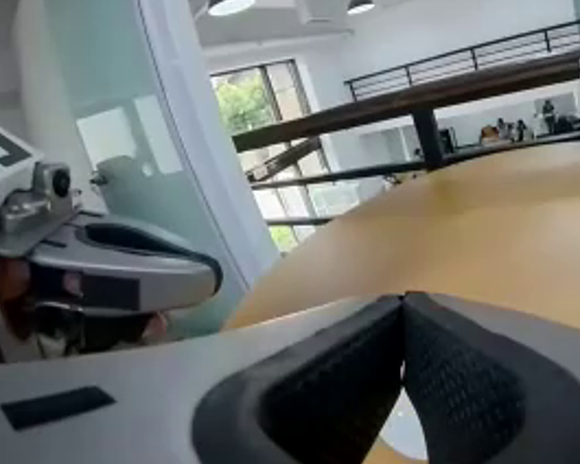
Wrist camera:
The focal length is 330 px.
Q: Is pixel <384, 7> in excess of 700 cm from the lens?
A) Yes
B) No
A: B)
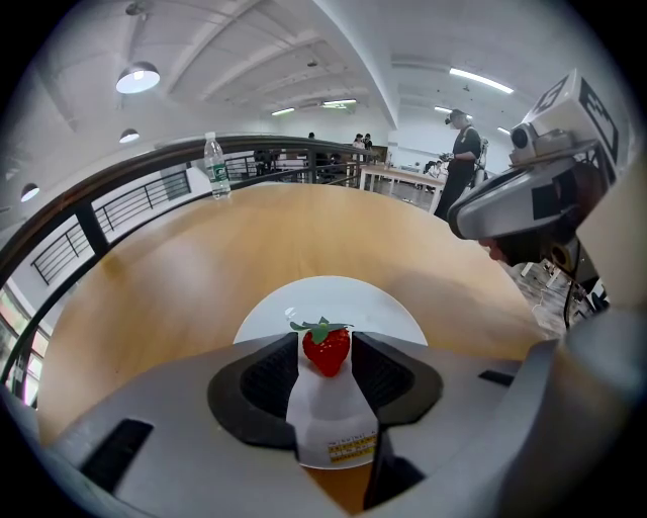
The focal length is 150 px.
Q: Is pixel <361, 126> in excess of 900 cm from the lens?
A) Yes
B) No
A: B)
